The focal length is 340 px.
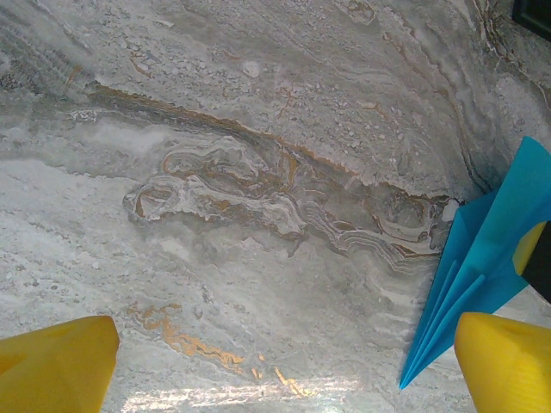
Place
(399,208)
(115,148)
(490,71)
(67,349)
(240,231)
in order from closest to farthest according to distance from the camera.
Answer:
1. (67,349)
2. (115,148)
3. (240,231)
4. (399,208)
5. (490,71)

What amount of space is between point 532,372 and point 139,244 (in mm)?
170

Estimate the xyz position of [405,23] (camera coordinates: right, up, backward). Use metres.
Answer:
(0.092, 0.134, -0.245)

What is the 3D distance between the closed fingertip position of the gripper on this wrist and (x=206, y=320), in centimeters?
11.1

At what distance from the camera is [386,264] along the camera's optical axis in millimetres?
233

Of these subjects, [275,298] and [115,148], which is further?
[275,298]

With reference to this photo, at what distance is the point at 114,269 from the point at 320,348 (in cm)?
13.2

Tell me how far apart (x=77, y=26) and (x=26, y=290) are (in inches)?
5.37

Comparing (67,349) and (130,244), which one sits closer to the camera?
(67,349)

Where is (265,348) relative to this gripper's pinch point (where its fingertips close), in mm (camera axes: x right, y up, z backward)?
(-10, -50, -109)

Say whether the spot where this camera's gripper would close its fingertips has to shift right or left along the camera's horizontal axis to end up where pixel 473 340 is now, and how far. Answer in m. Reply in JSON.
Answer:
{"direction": "right", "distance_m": 0.048}

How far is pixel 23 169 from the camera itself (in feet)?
0.54

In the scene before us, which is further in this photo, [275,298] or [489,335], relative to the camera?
[275,298]

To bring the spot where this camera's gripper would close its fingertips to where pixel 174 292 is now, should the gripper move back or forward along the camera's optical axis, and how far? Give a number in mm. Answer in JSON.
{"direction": "forward", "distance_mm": 93}

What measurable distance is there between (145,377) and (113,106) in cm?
14.6

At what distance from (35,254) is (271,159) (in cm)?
13.3

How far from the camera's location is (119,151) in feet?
0.59

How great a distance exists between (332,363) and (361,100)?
0.18m

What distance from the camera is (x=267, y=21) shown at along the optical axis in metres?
0.21

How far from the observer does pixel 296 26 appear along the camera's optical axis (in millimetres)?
215

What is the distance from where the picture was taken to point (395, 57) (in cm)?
24.1

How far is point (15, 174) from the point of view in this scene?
16.3 centimetres

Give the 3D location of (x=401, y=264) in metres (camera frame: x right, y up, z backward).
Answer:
(0.086, -0.040, -0.237)

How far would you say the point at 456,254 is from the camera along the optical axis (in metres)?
0.25

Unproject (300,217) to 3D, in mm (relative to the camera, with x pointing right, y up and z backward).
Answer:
(13, -6, -212)

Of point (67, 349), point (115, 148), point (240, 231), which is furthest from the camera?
point (240, 231)

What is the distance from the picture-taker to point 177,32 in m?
0.19
